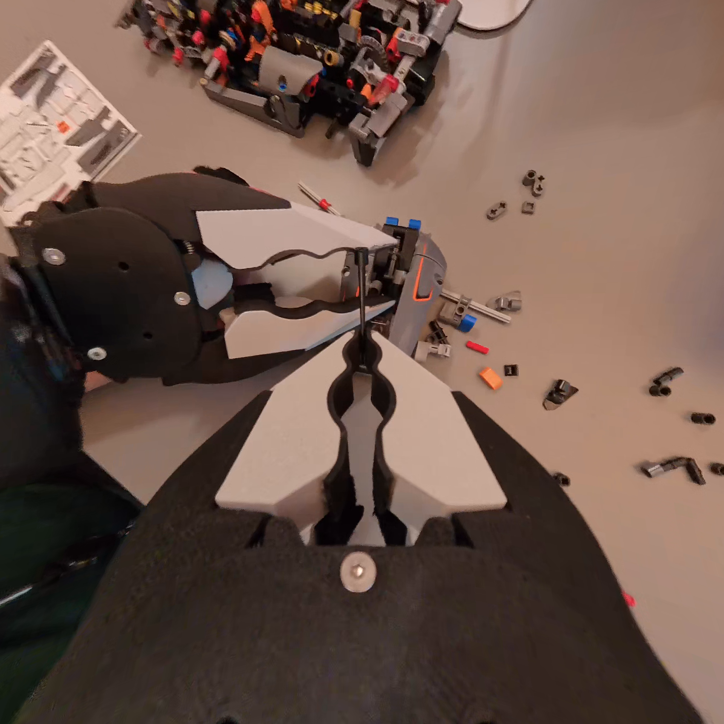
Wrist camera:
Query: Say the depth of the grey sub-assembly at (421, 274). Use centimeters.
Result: 18.3 centimeters
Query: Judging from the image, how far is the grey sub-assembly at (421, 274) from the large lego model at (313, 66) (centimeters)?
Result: 16.3 centimeters
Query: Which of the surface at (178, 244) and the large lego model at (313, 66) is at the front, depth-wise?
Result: the surface at (178, 244)
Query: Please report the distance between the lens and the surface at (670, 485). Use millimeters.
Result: 194 millimeters
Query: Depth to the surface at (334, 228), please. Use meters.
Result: 0.151 meters
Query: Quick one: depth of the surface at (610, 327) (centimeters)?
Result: 20.8 centimeters
